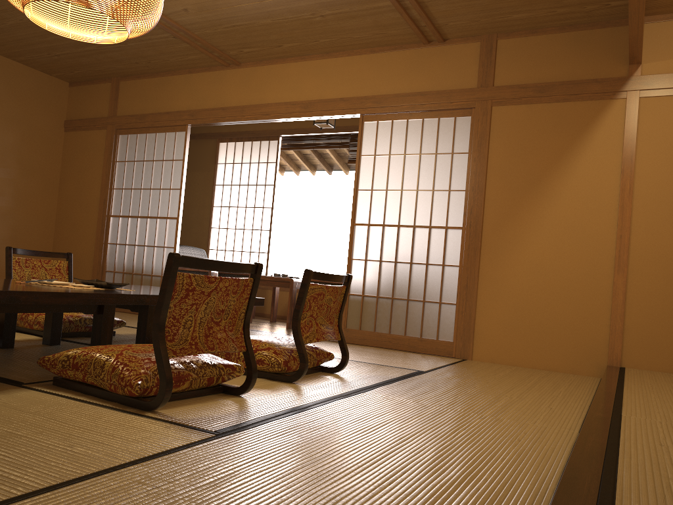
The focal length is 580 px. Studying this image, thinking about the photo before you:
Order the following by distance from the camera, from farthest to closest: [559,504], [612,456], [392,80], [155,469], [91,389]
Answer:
[392,80] → [91,389] → [612,456] → [155,469] → [559,504]

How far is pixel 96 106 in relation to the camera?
21.1 ft

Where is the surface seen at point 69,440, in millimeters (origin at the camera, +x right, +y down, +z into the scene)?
(-726, 481, 1588)

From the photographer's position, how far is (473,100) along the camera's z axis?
14.8 ft

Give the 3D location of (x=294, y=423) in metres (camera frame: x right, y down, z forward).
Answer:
(-0.14, 0.54, 1.98)

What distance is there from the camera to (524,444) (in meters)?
1.98

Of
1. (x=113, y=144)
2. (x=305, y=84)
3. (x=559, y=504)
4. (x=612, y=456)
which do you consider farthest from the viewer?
(x=113, y=144)

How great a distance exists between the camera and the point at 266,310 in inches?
285

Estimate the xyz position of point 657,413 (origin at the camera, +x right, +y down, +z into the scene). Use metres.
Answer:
(1.25, 0.58, 2.27)

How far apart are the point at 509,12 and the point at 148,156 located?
7.01 meters

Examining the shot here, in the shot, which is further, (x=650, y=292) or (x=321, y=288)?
(x=650, y=292)

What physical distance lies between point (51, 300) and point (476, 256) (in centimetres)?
304

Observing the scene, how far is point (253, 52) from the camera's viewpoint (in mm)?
5271

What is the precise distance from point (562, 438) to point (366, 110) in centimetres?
346

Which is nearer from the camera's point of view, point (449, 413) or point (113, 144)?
point (449, 413)

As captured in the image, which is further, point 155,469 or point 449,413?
point 449,413

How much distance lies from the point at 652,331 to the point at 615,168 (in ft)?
3.71

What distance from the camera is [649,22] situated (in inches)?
157

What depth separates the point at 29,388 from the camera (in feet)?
7.13

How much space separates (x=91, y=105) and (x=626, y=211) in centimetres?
550

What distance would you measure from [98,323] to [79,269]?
4027 millimetres

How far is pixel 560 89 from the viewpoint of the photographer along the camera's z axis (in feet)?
13.8

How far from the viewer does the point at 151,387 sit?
2039mm
